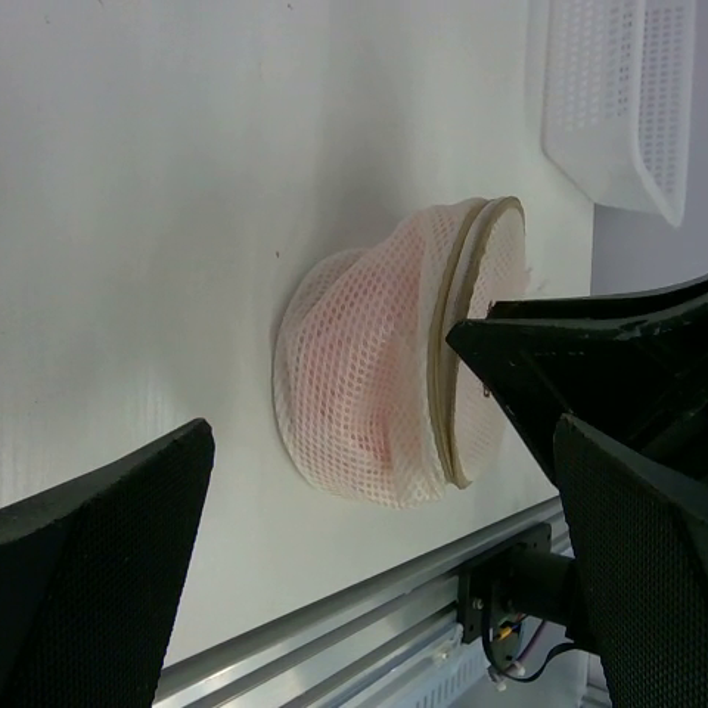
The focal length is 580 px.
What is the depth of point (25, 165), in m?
0.214
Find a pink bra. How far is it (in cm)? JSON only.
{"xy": [347, 347], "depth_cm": 28.8}
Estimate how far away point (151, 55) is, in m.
0.253
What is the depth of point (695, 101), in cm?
75.8
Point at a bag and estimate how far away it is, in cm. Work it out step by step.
Location: (347, 428)
Endpoints: (367, 499), (421, 209)
Apparent size = √((421 − 367)² + (499 − 209)²) = 295 px
Actual size ≈ 15.6 cm
Depth = focal length × actual size / apparent size = 580 × 15.6 / 295 = 30.7 cm
